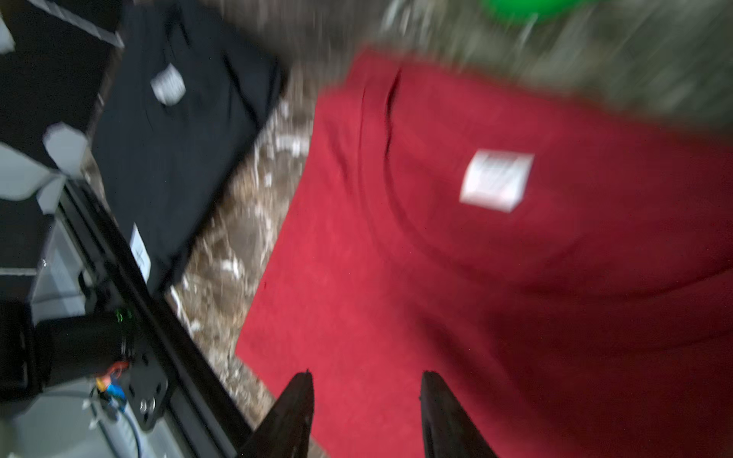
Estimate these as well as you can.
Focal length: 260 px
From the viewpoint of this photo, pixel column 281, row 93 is 221 mm away.
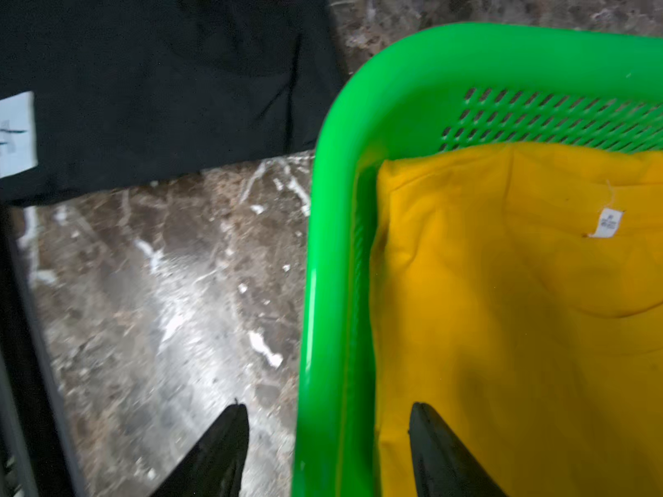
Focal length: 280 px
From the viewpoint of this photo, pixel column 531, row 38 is 116 mm away.
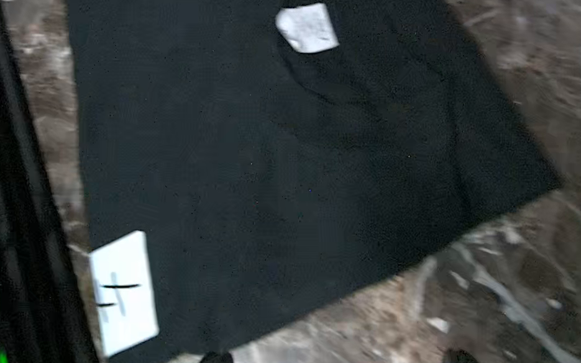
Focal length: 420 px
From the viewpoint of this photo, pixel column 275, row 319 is 222 mm away.
